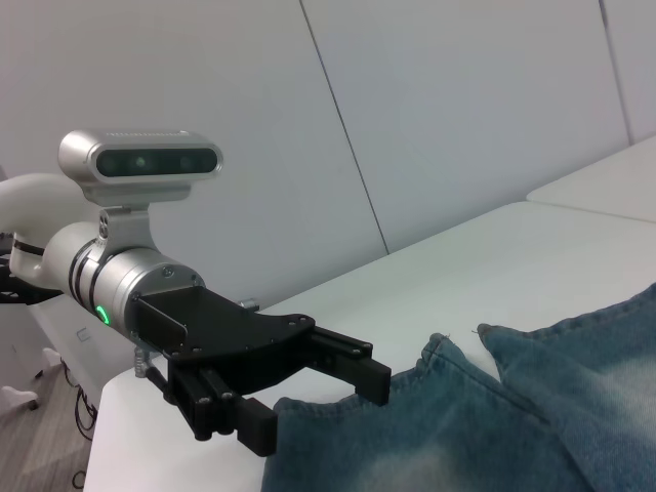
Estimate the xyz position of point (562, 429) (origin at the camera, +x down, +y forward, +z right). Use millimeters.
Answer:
(103, 352, 128)

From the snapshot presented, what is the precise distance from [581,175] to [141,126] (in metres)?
0.583

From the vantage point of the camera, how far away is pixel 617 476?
306mm

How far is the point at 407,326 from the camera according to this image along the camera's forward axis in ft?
1.999

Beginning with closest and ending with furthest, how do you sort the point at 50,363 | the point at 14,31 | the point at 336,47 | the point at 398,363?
the point at 398,363 → the point at 14,31 → the point at 336,47 → the point at 50,363

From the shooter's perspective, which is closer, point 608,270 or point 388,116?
point 608,270

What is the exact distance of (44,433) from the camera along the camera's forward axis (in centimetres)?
212.4

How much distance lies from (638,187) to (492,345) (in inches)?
14.98

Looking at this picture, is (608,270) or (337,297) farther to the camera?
(337,297)

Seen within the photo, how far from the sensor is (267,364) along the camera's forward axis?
315 millimetres

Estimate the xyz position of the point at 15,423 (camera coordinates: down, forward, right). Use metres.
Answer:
(0.649, 2.300, -1.168)

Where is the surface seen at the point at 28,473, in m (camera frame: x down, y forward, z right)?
(0.679, 1.880, -0.919)

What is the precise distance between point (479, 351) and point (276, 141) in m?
0.405

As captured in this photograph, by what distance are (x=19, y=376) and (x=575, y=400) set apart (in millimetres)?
2635

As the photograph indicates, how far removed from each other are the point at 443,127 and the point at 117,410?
536 mm

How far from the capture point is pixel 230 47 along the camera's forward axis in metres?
0.754

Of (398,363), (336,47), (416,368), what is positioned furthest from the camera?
(336,47)

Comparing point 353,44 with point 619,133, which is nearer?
point 353,44

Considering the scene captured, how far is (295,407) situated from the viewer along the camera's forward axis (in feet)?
1.625

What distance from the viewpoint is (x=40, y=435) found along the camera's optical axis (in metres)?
2.116

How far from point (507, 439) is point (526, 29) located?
0.627 metres

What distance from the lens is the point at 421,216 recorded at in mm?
862

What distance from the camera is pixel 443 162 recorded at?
851 millimetres
